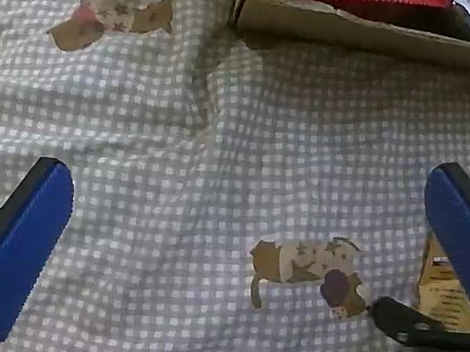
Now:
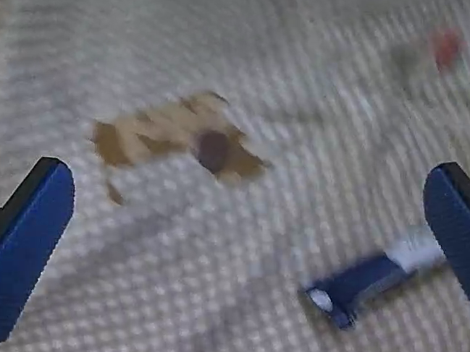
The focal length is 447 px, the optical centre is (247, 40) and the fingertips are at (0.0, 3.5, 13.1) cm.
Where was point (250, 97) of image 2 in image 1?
[377, 254]
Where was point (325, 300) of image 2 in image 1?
out of view
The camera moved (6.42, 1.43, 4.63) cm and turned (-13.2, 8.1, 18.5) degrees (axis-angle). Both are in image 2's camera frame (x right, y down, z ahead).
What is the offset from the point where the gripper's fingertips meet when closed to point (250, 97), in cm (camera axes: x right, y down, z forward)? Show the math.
Same point in image 1: (377, 254)
Lens distortion: too large to triangulate
Depth ≈ 19.9 cm
Right of the camera = (x − centre x) × depth / focal length = (250 − 247) × 19.9 / 447 = 0.1 cm
Down from the camera = (y − centre y) × depth / focal length = (97 − 40) × 19.9 / 447 = 2.5 cm
Offset = (right, down, depth) − fingertips = (0.1, 2.5, 19.9) − (0.0, 3.5, 13.1) = (0.1, -1.0, 6.8) cm
Between the fingers? no
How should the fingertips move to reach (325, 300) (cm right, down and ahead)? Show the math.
Same point in image 1: out of view, so can't triangulate
Depth ≈ 16.4 cm
Right of the camera ≈ 3.3 cm
Down from the camera ≈ 11.0 cm
Offset = (right, down, depth) − fingertips = (3.3, 11.0, 16.4) − (0.0, 3.5, 13.1) = (3.3, 7.5, 3.3) cm
Between the fingers? no
